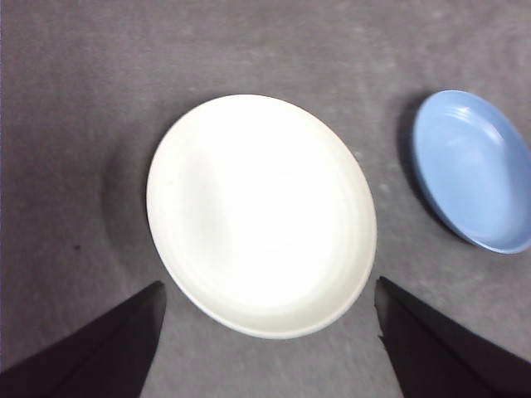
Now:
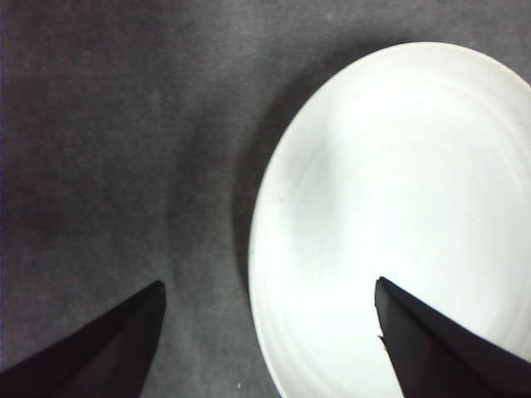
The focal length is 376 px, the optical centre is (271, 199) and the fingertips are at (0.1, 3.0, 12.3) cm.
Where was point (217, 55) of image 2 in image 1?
[126, 110]
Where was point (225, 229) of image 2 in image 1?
[137, 201]
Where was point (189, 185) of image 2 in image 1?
[113, 177]
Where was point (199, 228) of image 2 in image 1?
[121, 200]
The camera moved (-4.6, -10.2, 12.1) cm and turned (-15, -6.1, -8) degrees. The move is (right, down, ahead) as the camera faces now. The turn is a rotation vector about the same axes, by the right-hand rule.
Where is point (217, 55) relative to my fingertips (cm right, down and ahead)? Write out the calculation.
Same point in image 1: (126, 110)
Lens distortion: small
Corrected for the turn = (126, 110) rotated by (15, 6.1, 8) degrees = (179, -17)
Parallax in y = -17 - 55 = -72 px
Pixels from centre = -17 - 199 = -216 px
Depth = (focal length · move down - pixels from centre · move ahead) / parallax = (376 · (-10.2) - (-216) · 12.1) / (-72) = (-3835.2 - (-2613.6)) / (-72) = -1221.6 / (-72) = 17.0 cm
Right of the camera = (x - centre x) · depth / focal length = (217 - 271) · 17.0 / 376 = -2.4 cm
Down from the camera = (y - centre y) · depth / focal length = (55 - 199) · 17.0 / 376 = -6.5 cm
Offset = (right, down, depth) - fingertips = (-2.4, -6.5, 17.0) - (0.1, 3.0, 12.3) = (-2.5, -9.5, 4.7) cm
Would the fingertips close on that exact spot? no
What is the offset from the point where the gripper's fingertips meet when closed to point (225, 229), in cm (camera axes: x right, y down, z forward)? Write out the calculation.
Same point in image 1: (137, 201)
Lens distortion: small
Corrected for the turn = (137, 201) rotated by (15, 6.1, 8) degrees = (184, 86)
Parallax in y = 86 - 229 = -143 px
Pixels from centre = 86 - 199 = -113 px
Depth = (focal length · move down - pixels from centre · move ahead) / parallax = (376 · (-10.2) - (-113) · 12.1) / (-143) = (-3835.2 - (-1367.3)) / (-143) = -2467.9 / (-143) = 17.3 cm
Right of the camera = (x - centre x) · depth / focal length = (225 - 271) · 17.3 / 376 = -2.1 cm
Down from the camera = (y - centre y) · depth / focal length = (229 - 199) · 17.3 / 376 = 1.4 cm
Offset = (right, down, depth) - fingertips = (-2.1, 1.4, 17.3) - (0.1, 3.0, 12.3) = (-2.2, -1.6, 5.0) cm
Would the fingertips close on that exact spot? no
